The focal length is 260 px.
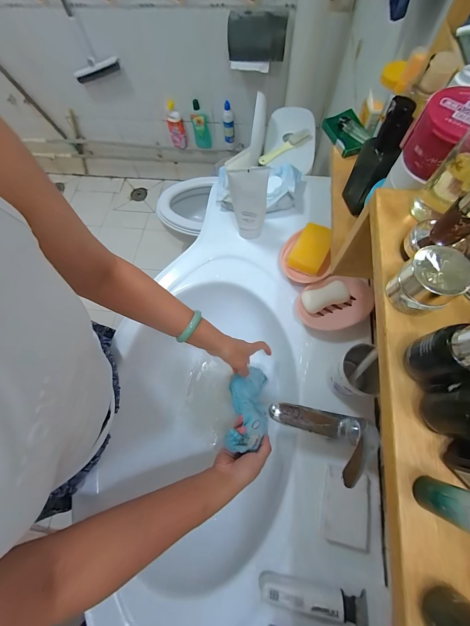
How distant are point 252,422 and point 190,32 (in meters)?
1.463

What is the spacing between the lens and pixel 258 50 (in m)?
1.026

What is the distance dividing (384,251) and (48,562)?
45.6cm

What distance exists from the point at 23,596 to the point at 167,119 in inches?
70.32

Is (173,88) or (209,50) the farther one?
(173,88)

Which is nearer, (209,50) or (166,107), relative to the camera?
(209,50)

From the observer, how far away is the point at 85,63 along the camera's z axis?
122.0 cm

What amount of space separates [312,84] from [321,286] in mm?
1239

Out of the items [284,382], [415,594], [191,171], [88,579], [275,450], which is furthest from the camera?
[191,171]

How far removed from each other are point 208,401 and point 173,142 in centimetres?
154.1

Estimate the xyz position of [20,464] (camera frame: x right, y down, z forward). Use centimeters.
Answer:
(-16.3, 11.5, 19.9)

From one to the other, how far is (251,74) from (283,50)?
168mm

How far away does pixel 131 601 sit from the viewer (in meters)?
0.405

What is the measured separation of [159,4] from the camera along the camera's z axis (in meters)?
1.016

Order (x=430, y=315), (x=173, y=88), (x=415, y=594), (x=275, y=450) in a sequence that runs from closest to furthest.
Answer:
(x=415, y=594) → (x=430, y=315) → (x=275, y=450) → (x=173, y=88)

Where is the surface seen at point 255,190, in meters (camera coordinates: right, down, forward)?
(0.041, -0.242, 0.517)

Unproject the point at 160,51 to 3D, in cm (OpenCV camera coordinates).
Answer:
(-32.7, -115.3, 115.0)

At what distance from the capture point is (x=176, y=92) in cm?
130.2

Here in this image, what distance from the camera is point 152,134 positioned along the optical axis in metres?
1.510

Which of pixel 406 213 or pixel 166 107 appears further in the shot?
pixel 166 107

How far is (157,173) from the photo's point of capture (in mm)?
1766

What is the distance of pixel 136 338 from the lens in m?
0.572

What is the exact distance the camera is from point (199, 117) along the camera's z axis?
4.551 feet
